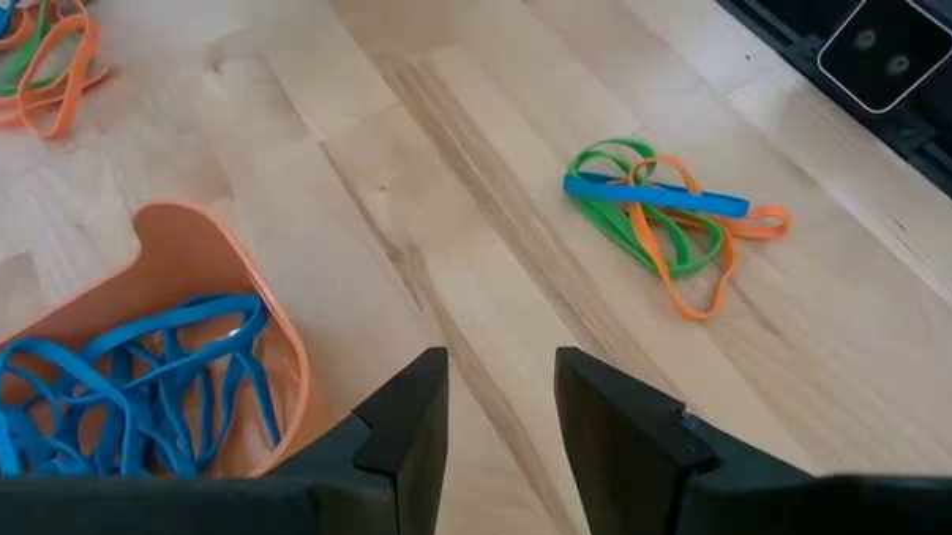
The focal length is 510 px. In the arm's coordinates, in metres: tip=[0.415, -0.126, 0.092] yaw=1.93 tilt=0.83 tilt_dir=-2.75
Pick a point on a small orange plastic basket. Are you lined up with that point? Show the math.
Small orange plastic basket: at (193, 262)
Where the gripper would land, going straight down: (496, 453)
Error right in the picture ≈ -0.113 m
Error up in the picture ≈ 0.065 m
Picture right, in the arm's axes = (cos(yaw), sin(yaw)) = (cos(1.93), sin(1.93)) = (-0.352, 0.936)
Picture up, in the arm's axes = (-sin(yaw), cos(yaw)) = (-0.936, -0.352)
Move = error right × picture right + error up × picture up = -0.113 × (-0.352, 0.936) + 0.065 × (-0.936, -0.352) = (-0.021, -0.129) m
New position = tip + move = (0.415, -0.126) + (-0.021, -0.129) = (0.394, -0.255) m
Distance to move = √((-0.021)² + (-0.129)²) = 0.131 m
Lined up (within 0.02 m)? 0.131 ≥ 0.02, so no
